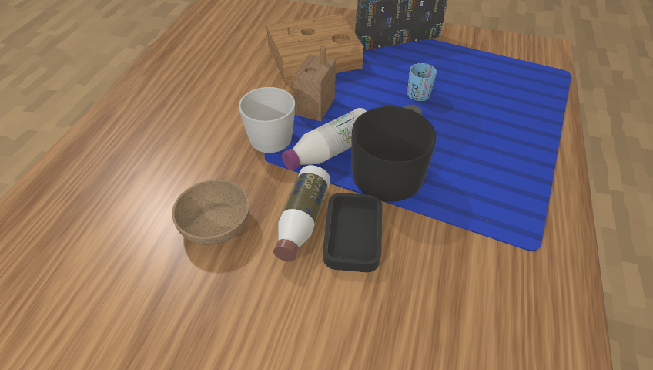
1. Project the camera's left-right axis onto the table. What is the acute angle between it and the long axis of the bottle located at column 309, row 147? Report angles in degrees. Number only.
37
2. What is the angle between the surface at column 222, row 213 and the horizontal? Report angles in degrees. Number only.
0
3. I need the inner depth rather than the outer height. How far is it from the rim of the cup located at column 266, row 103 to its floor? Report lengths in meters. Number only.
0.068
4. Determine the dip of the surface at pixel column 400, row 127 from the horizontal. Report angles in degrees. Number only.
88
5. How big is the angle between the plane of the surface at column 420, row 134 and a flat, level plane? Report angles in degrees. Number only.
88
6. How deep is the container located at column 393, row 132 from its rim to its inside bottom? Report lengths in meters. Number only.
0.081
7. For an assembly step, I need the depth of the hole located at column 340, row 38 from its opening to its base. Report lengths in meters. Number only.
0.007
